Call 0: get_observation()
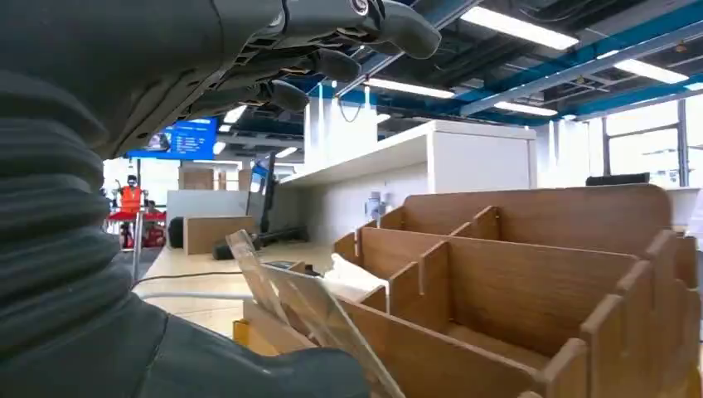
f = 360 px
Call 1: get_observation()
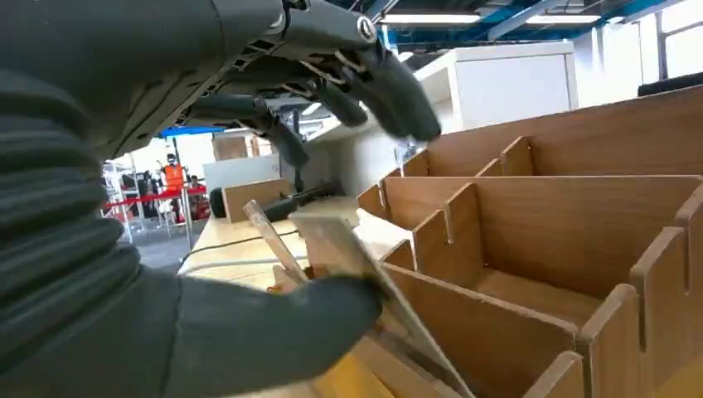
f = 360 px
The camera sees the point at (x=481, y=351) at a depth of 4.7 inches.
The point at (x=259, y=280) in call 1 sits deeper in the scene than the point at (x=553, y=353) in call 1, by 14.4 inches.
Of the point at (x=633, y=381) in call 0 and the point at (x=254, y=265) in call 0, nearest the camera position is the point at (x=633, y=381) in call 0.
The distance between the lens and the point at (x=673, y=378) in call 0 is 5.8 inches.
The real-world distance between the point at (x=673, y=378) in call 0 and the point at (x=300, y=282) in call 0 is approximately 6.4 inches.
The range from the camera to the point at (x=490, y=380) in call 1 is 4.6 inches.
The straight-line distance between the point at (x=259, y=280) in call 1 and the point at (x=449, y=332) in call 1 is 14.6 inches.
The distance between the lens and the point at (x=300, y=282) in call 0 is 4.5 inches.
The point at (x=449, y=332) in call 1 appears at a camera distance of 5.2 inches.
